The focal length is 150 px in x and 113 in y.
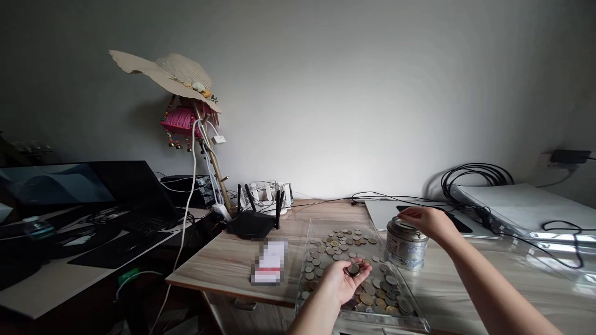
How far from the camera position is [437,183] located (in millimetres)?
794

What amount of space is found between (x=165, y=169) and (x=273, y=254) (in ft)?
4.122

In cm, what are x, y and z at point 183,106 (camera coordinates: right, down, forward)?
(-61.0, -40.1, 73.1)

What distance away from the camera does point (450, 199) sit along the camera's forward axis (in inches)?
29.14

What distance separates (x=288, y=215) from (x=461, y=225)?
0.735m

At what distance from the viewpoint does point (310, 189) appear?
1023 mm

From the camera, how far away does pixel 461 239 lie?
274 mm

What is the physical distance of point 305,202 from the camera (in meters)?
0.882

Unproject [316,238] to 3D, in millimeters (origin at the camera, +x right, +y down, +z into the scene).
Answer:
(45, 354, 537)

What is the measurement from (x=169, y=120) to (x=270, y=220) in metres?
0.769

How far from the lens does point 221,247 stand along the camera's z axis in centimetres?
52.3

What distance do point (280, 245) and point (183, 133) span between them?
33.26 inches

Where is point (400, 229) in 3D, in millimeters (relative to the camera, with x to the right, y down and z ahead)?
(252, 220, 378)

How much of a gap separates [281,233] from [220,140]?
661 mm

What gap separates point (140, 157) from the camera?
115.5 centimetres

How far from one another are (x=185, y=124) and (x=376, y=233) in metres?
1.044

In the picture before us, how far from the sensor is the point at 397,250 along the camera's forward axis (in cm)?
39.4

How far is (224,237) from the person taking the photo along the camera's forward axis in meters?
0.585
